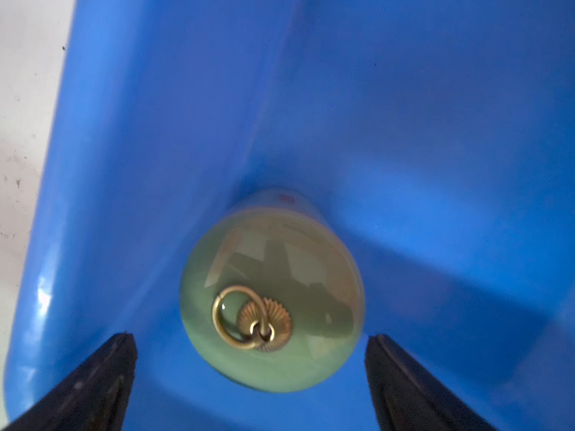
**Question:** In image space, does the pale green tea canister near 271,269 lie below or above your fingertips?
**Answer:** Above

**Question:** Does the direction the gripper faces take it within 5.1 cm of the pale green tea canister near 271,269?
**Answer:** Yes

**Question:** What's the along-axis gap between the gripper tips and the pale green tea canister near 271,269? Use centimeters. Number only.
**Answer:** 1.3

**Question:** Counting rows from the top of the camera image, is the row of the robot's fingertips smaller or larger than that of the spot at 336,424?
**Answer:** Smaller

